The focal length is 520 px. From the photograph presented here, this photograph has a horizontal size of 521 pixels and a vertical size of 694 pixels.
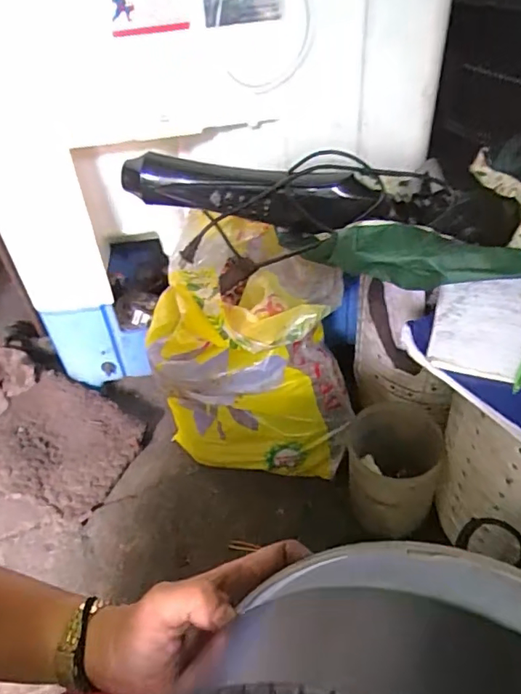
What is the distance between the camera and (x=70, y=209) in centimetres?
80.5

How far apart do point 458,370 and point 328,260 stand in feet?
0.69

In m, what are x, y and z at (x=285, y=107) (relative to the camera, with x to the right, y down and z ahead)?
(0.043, -0.402, 0.878)

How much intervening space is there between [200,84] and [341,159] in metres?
0.21

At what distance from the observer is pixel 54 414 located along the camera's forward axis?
39.69 inches

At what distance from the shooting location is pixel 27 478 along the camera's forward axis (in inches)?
36.23

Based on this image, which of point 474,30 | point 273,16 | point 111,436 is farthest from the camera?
point 111,436

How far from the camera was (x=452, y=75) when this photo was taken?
78.9cm

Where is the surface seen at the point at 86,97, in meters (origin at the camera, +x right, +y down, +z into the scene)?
(-0.229, -0.328, 0.689)

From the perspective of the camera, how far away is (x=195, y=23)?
62.3cm

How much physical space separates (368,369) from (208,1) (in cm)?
56.5

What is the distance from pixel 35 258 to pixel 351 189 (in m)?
0.53

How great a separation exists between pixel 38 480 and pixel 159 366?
361mm

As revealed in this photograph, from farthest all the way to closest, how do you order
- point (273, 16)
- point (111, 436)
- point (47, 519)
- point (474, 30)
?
point (111, 436), point (47, 519), point (474, 30), point (273, 16)

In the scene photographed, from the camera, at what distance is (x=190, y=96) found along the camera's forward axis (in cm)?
69.9

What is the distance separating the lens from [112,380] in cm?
107.4

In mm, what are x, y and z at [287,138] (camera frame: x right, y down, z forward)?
(50, -389, 975)

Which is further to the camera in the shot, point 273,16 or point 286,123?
point 286,123

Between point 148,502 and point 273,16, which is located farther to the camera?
point 148,502

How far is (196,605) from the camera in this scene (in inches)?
10.75

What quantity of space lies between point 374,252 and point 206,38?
1.112 ft

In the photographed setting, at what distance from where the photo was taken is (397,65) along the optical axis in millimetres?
773

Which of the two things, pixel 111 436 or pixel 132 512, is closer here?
pixel 132 512
